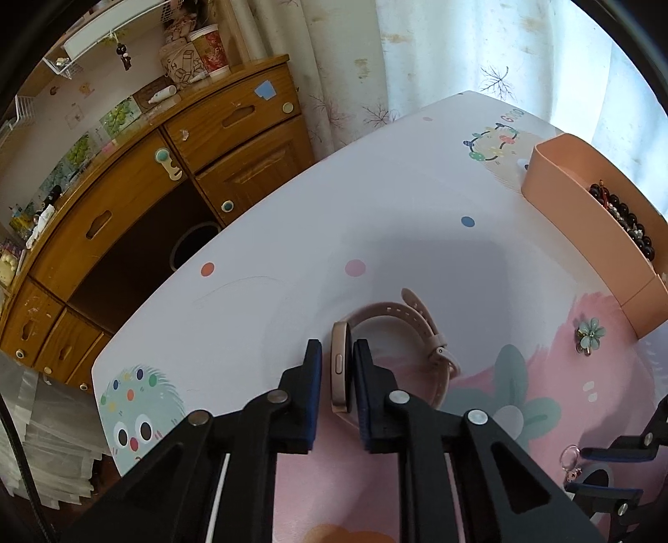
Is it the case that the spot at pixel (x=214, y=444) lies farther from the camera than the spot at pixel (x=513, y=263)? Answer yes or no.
No.

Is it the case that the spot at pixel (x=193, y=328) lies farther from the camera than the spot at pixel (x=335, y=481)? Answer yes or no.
Yes.

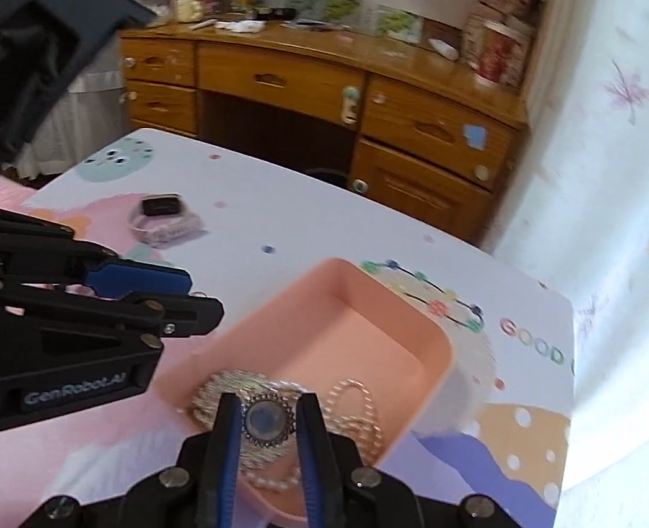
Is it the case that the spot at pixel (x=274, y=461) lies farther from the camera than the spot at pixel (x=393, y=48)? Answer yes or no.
No.

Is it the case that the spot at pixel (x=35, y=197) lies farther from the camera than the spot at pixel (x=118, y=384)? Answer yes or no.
Yes.

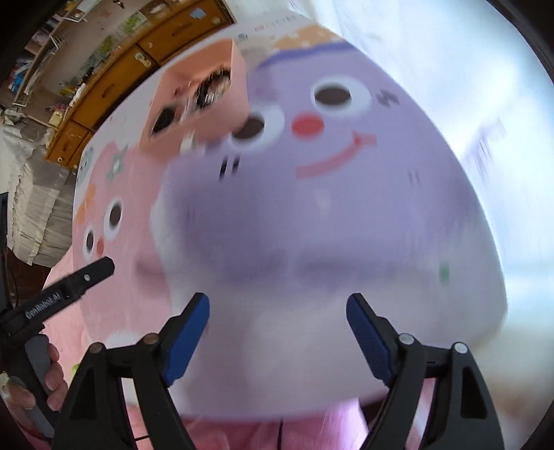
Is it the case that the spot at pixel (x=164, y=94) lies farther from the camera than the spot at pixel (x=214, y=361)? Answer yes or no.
Yes.

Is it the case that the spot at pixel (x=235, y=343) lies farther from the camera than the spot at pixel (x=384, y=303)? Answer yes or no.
Yes.

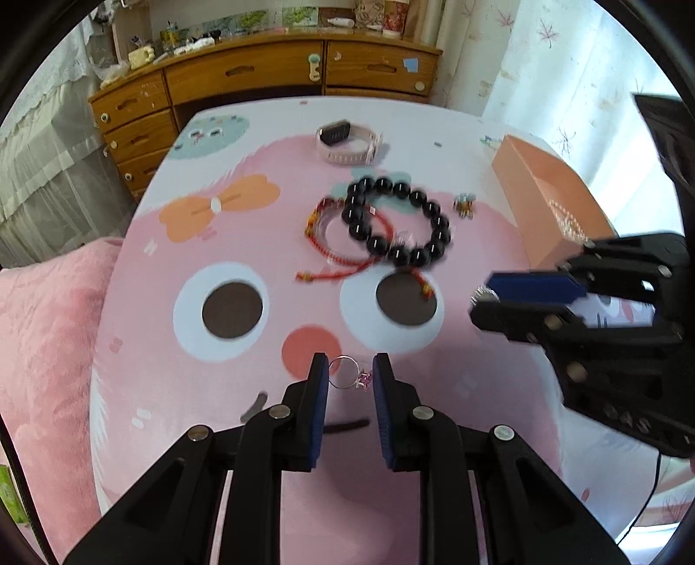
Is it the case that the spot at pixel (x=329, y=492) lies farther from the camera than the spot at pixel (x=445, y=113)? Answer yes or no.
No.

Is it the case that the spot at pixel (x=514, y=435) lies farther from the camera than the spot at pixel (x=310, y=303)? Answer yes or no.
No.

